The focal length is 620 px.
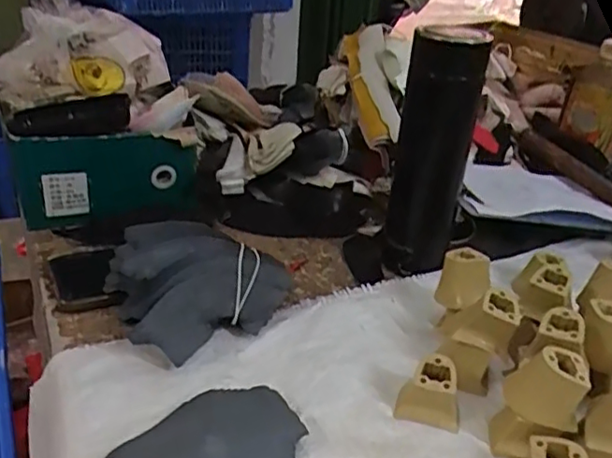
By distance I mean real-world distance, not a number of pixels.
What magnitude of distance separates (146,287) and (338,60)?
52.6 centimetres

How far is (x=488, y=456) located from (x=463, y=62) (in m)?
0.302

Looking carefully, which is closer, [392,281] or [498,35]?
[392,281]

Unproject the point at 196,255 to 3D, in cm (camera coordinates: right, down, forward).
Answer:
(-8.4, 2.1, 47.7)

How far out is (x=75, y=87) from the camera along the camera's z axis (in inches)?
27.20

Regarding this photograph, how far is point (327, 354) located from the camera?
480mm

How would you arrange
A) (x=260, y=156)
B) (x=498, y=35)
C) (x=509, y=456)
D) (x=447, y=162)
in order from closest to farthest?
(x=509, y=456) < (x=447, y=162) < (x=260, y=156) < (x=498, y=35)

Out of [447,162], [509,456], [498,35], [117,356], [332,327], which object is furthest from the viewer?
[498,35]

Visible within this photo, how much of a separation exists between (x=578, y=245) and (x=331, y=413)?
0.368 m

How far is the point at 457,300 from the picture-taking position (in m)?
0.499

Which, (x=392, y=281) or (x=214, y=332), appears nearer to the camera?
(x=214, y=332)

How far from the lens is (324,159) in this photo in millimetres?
726

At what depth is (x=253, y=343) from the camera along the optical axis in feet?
1.584

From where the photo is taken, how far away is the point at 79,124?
24.73 inches

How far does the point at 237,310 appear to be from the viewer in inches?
19.26

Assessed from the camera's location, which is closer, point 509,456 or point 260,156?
point 509,456

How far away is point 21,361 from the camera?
1005 millimetres

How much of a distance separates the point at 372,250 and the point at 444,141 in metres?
0.148

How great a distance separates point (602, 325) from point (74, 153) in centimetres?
47.9

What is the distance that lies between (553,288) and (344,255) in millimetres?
218

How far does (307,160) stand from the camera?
0.722 meters

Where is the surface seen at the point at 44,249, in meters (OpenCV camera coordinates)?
(-0.252, 0.019, 0.593)

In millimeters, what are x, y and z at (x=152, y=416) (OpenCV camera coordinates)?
(-101, 123, 403)
